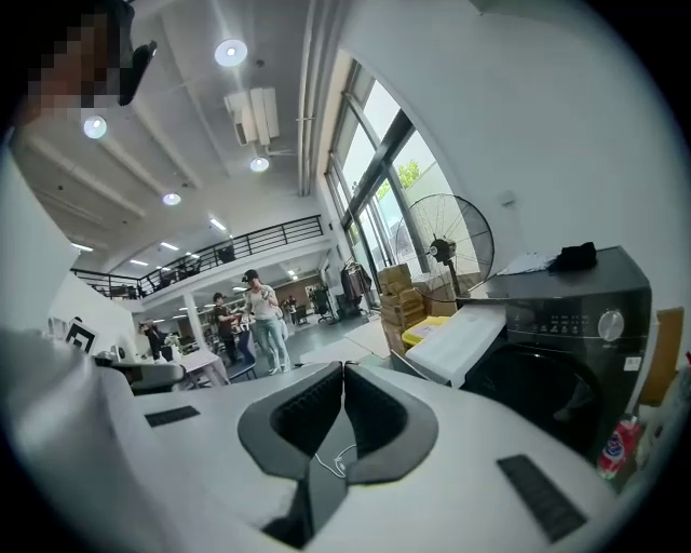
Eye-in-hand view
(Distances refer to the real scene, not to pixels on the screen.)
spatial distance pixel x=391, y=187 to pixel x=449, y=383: 258 centimetres
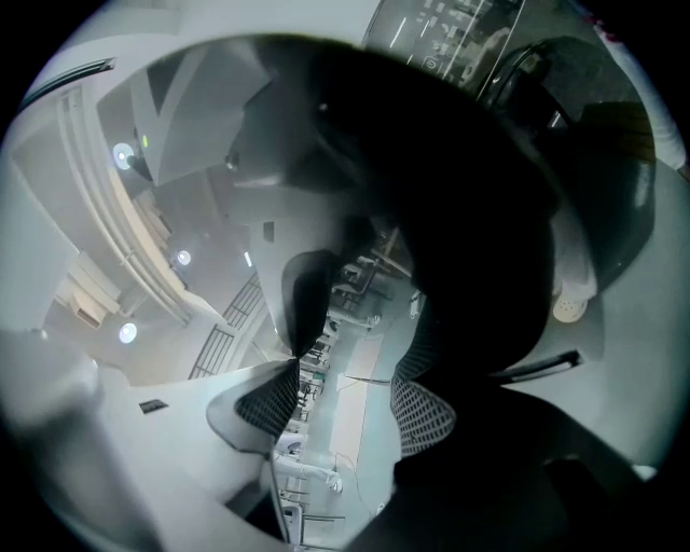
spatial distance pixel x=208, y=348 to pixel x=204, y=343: 24 centimetres
